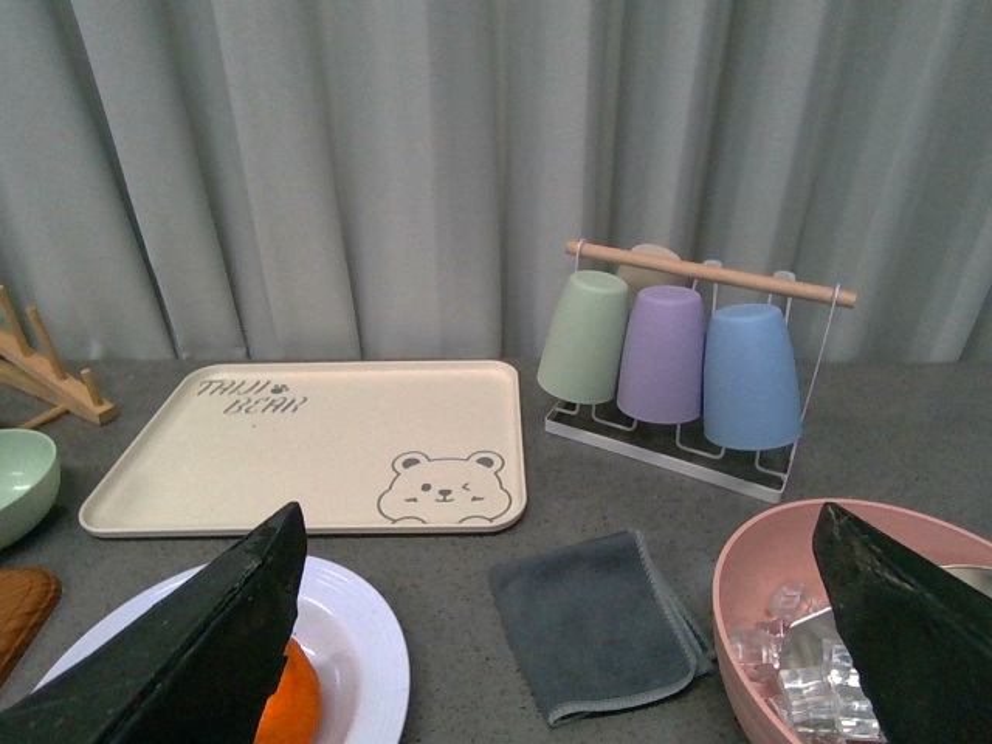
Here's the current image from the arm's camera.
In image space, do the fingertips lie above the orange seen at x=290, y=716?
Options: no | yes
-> yes
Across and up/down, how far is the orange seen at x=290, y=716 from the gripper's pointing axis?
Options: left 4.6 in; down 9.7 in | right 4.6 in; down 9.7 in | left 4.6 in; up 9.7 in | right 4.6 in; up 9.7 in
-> left 4.6 in; down 9.7 in
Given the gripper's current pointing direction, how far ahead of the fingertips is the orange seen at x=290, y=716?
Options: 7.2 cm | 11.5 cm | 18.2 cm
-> 11.5 cm
